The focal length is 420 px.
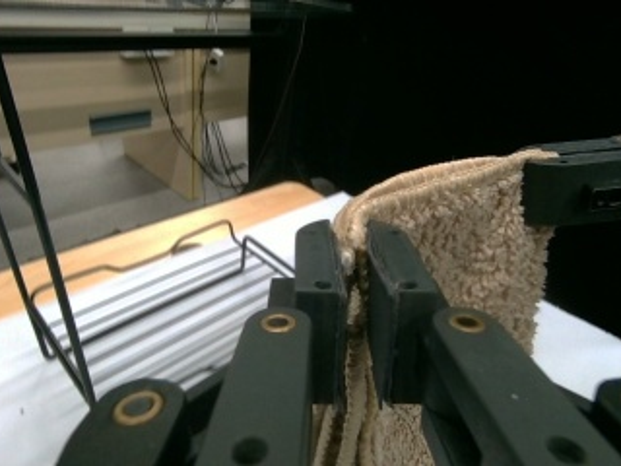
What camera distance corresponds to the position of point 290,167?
61.58 inches

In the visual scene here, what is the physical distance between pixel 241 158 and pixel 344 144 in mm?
591

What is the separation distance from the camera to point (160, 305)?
39.7cm

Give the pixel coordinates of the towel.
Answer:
[466,263]

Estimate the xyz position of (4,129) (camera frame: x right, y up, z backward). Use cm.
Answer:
(-87.5, 29.7, -118.6)

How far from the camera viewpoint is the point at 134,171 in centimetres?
191.3

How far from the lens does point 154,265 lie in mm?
448

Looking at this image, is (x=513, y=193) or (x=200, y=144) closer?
(x=513, y=193)

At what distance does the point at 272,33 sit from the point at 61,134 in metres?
0.731

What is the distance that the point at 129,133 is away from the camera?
1462mm

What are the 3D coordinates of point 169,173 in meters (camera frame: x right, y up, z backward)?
(-0.608, 0.256, -1.813)

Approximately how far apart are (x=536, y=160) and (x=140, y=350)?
32.5 centimetres

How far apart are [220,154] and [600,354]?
5.283 ft

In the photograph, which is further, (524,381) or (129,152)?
(129,152)

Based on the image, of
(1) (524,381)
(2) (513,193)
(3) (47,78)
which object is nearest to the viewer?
(1) (524,381)

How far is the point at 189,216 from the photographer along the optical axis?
0.569 meters

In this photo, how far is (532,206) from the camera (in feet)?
0.479

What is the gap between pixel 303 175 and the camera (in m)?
1.609
